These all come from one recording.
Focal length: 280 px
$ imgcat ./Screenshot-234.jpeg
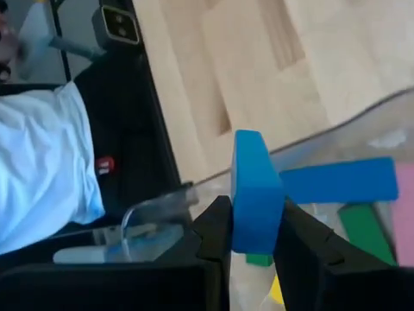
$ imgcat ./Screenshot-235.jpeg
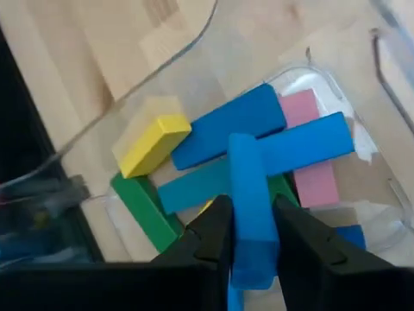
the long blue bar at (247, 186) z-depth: 10.5 cm
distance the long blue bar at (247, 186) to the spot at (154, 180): 15.6 cm
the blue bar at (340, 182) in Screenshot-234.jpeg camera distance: 20.3 cm
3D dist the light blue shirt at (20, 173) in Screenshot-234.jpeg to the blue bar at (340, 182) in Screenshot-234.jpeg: 70.6 cm
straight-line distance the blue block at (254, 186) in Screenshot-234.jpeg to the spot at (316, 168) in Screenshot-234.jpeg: 15.3 cm
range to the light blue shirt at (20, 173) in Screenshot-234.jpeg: 67.0 cm
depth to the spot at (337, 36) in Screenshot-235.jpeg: 18.3 cm
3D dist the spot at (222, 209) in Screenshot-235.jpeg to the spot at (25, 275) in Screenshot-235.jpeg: 6.0 cm
